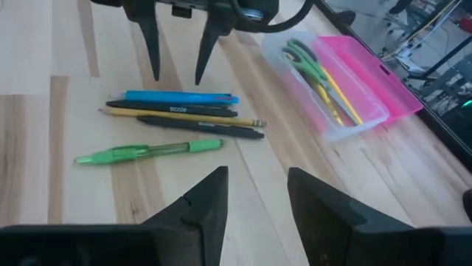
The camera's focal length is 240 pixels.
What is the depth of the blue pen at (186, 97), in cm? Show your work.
Actual size ≈ 13.3 cm
Edges: (124, 95), (237, 100)
Size in the image = √((237 - 124)² + (100 - 95)²) = 113 px
Distance from the camera = focal length × actual size / size in the image = 240 × 13.3 / 113 = 28.2 cm
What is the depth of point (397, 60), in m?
3.139
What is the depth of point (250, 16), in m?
0.253
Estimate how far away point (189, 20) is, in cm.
40.1
